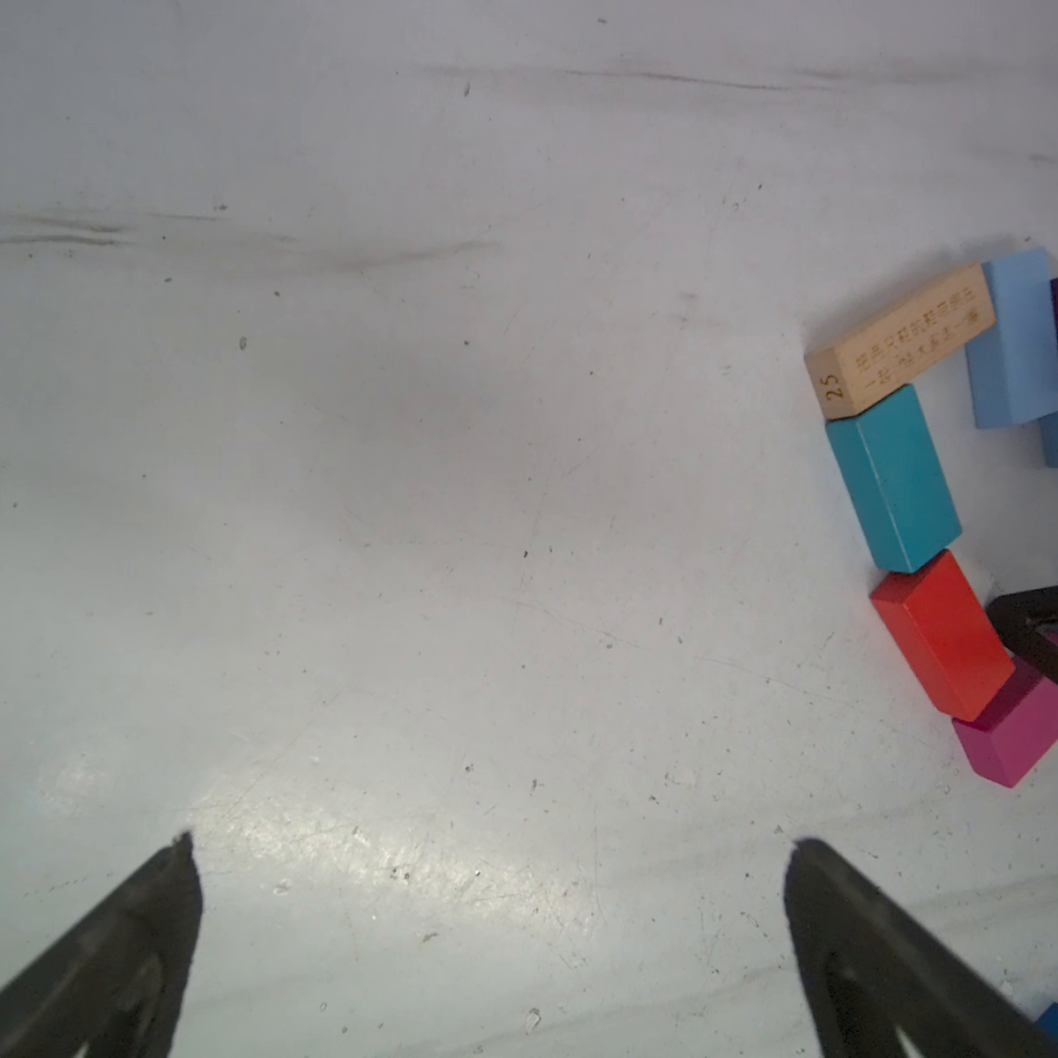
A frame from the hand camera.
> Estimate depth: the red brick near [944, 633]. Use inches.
8.8 in.
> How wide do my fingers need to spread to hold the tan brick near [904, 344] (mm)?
My estimate is 26 mm.
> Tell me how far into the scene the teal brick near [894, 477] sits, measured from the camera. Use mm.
Around 215 mm.
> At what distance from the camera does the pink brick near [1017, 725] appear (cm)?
It's 23.6 cm away.
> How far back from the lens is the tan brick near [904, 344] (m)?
It's about 0.213 m away.
